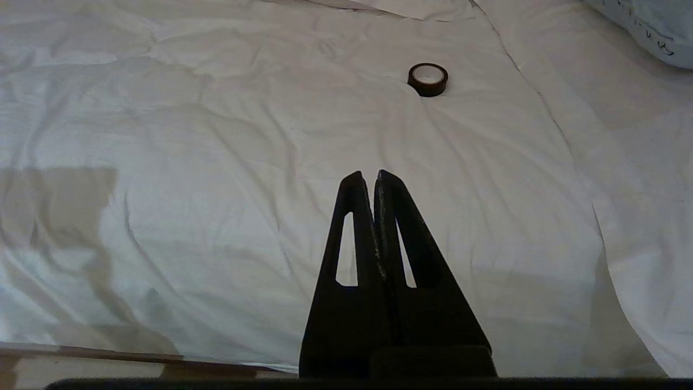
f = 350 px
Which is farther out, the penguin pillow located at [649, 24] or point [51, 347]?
point [51, 347]

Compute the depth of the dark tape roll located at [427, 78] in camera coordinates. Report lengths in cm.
47.4

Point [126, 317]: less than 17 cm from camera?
No

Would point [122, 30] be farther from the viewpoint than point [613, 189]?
Yes

